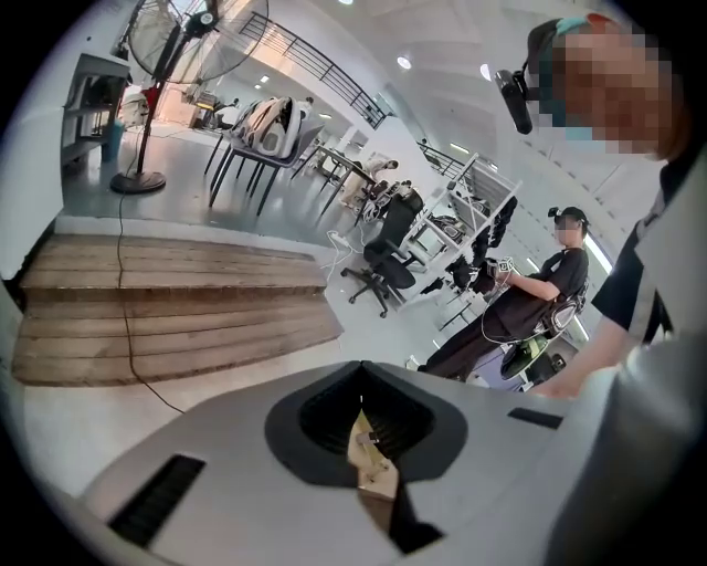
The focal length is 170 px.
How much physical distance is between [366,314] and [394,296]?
2.252 feet

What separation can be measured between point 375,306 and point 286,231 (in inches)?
44.07

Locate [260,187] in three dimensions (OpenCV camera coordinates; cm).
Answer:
(-101.8, -98.0, 146.9)

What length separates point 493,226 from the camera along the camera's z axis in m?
1.657

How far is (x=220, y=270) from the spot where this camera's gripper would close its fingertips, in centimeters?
94.2

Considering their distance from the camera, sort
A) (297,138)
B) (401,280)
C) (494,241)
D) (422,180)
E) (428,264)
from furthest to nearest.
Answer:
1. (422,180)
2. (494,241)
3. (428,264)
4. (401,280)
5. (297,138)

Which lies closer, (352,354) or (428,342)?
(352,354)

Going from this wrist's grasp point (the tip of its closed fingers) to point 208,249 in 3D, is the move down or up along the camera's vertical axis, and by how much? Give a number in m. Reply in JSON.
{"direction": "up", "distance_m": 0.228}

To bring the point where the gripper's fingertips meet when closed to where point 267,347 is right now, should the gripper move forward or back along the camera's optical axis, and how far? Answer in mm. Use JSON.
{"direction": "forward", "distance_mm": 609}

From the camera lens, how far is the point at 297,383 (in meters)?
0.073

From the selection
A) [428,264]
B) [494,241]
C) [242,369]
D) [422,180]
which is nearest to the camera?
[242,369]

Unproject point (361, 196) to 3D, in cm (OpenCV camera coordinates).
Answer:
(9.1, -174.1, 321.1)

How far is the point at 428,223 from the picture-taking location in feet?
5.898

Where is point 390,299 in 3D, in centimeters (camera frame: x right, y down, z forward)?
(41.9, 23.1, 207.2)

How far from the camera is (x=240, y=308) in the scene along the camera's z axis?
0.755 m

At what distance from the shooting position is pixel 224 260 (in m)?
0.772

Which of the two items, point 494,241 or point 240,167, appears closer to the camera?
point 240,167

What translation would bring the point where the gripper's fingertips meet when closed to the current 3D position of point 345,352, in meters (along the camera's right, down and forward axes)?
(-0.093, 0.445, 0.998)

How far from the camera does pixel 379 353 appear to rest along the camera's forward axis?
1.289 meters

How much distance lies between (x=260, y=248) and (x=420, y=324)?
199.1 cm

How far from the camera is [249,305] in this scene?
0.801 metres

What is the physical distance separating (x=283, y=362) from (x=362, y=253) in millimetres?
1291

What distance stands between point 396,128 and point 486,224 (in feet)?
18.078

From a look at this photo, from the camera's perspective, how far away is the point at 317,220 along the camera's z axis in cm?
172.0

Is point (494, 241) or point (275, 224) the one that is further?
point (494, 241)

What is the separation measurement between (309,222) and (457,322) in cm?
336.6

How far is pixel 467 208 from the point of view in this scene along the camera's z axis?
153.6cm
